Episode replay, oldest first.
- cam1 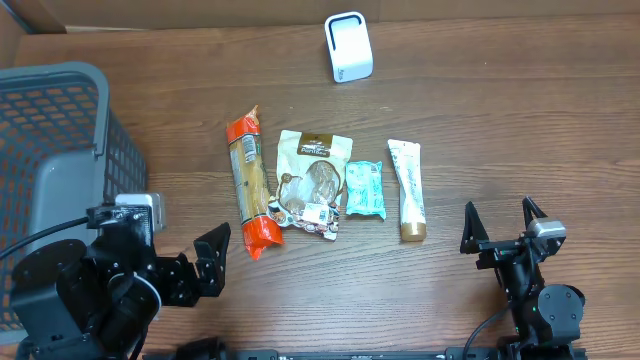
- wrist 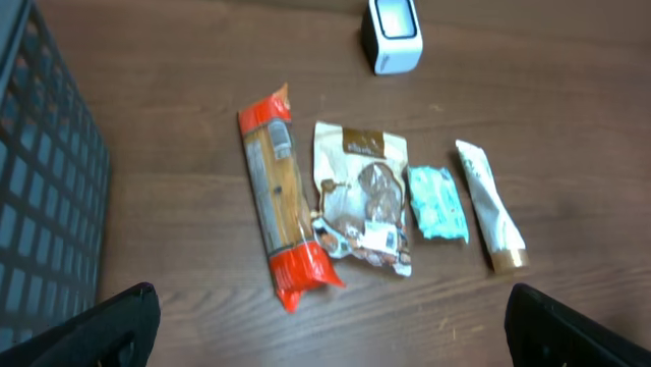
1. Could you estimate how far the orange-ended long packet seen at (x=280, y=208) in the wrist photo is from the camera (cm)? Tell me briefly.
Looks like 42.0 centimeters.
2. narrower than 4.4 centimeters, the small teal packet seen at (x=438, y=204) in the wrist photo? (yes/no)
No.
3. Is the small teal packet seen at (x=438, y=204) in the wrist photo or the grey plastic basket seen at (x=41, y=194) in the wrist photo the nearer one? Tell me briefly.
The grey plastic basket is nearer.
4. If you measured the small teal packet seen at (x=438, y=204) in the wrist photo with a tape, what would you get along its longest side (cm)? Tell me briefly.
I'd guess 11.8 centimeters.
